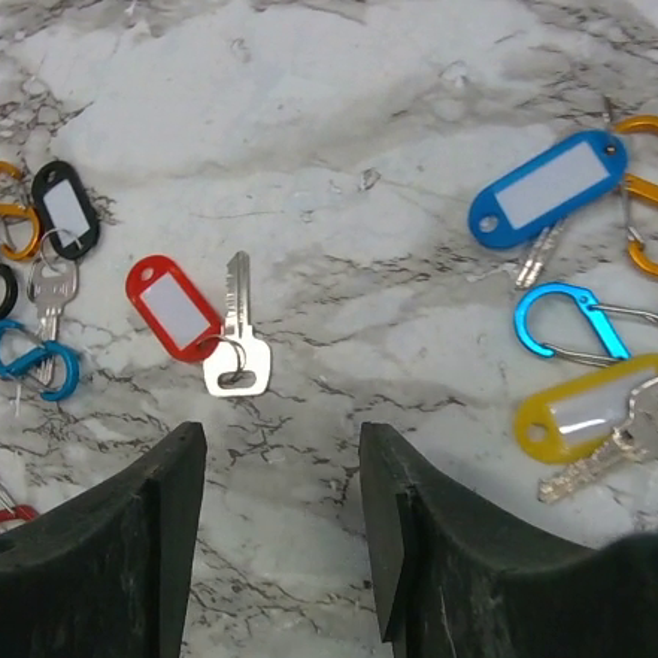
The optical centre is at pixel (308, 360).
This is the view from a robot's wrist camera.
Where would the silver key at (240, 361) be in the camera's coordinate system (x right, y down, z forward)? Give x, y, z in centimetres.
(-2.4, 0.0, 20.7)
Where is the blue carabiner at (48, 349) located with respect to the camera? Answer as x, y, z in centimetres, with axes x right, y down, z forward.
(-10.0, -0.4, 22.6)
Camera-frame coordinates of the red tag (x right, y down, z forward), in centimetres?
(-5.3, -2.3, 21.7)
